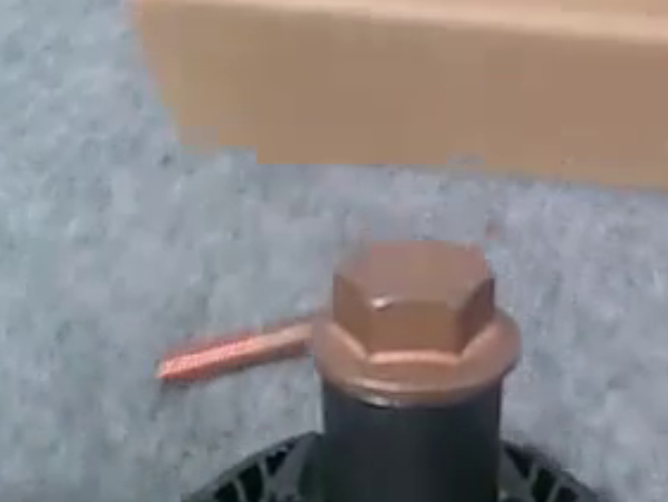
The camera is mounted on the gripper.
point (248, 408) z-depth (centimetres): 29.2
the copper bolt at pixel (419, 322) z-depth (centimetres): 10.7
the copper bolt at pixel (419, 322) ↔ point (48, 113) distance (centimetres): 26.5
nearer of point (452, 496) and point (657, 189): point (452, 496)
